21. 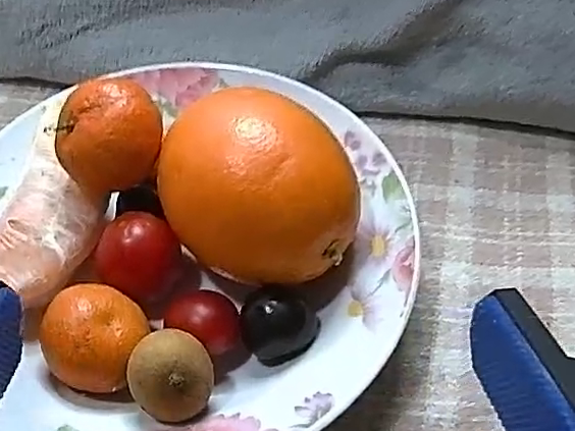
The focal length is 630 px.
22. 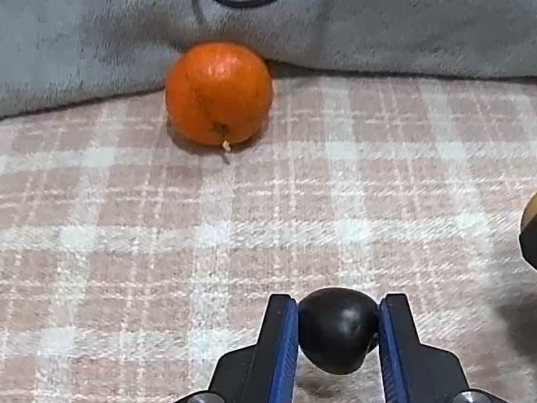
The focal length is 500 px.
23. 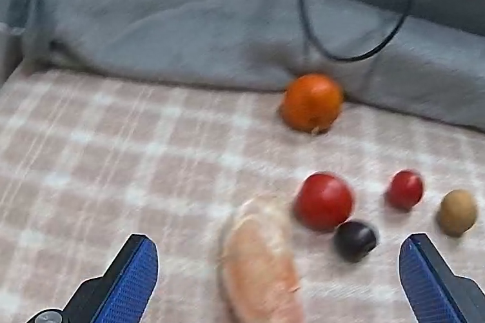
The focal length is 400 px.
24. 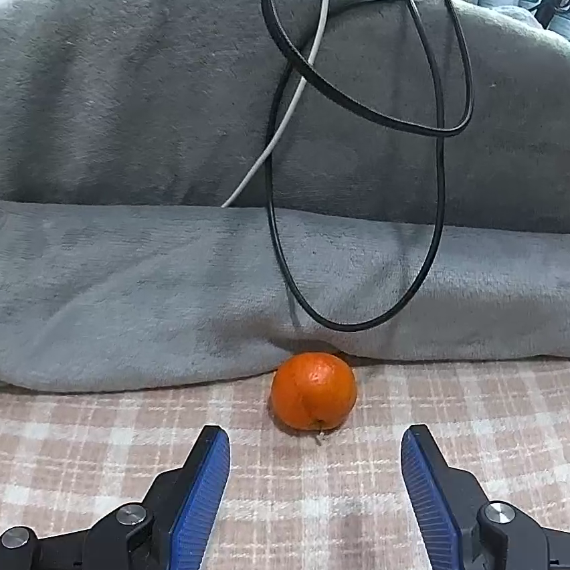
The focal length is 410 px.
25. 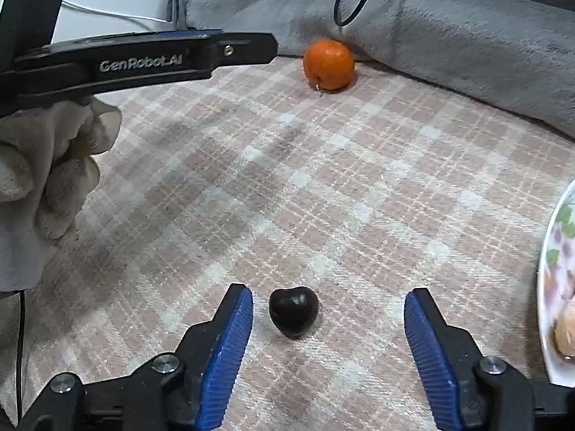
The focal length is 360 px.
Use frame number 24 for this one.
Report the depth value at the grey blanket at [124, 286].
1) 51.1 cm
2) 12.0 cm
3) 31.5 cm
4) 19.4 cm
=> 4)
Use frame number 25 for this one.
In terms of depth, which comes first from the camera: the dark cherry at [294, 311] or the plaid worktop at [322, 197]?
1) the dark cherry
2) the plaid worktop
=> 1)
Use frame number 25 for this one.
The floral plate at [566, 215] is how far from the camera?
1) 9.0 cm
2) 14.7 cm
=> 2)
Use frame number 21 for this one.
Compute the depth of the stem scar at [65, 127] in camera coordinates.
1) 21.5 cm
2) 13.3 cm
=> 1)
